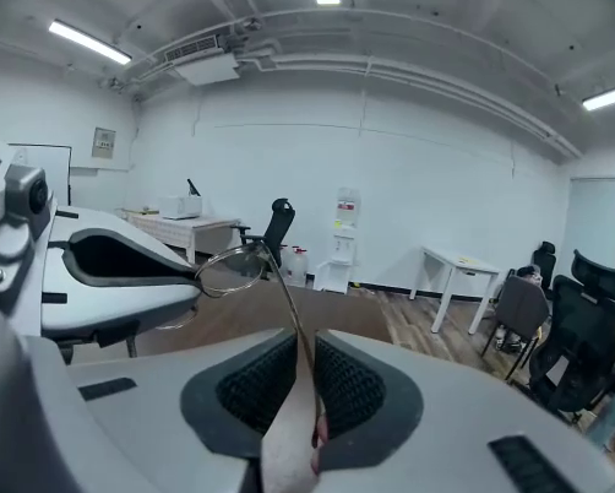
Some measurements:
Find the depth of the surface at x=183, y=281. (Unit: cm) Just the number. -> 11.4
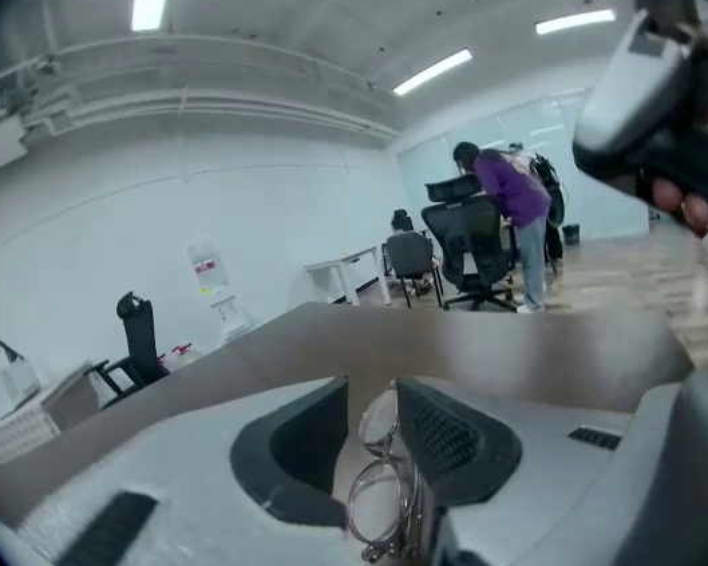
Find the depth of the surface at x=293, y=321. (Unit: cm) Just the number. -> 51.4
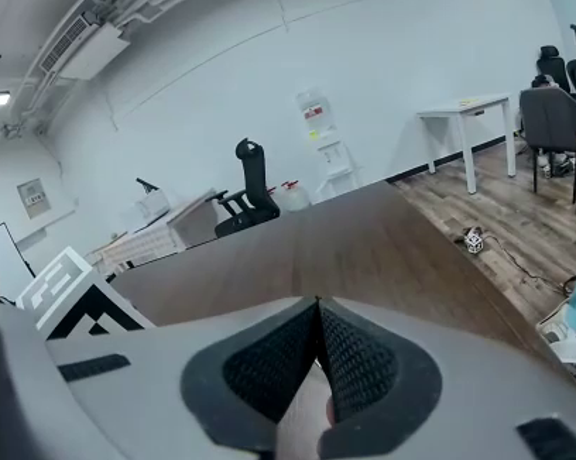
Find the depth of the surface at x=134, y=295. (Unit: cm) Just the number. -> 62.2
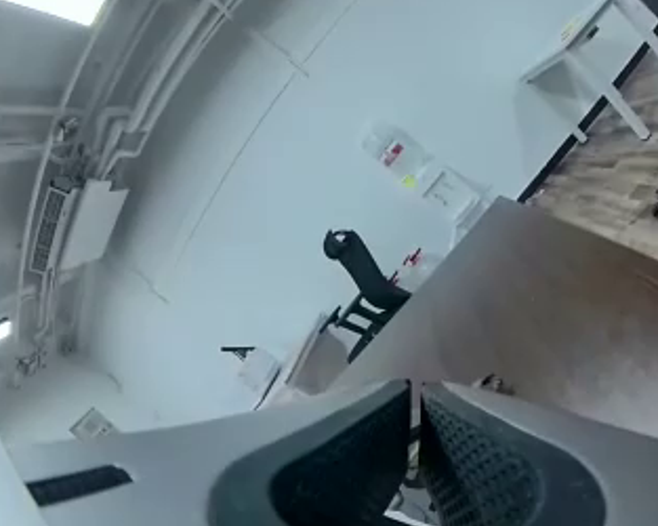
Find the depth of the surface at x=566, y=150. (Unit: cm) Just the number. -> 186.5
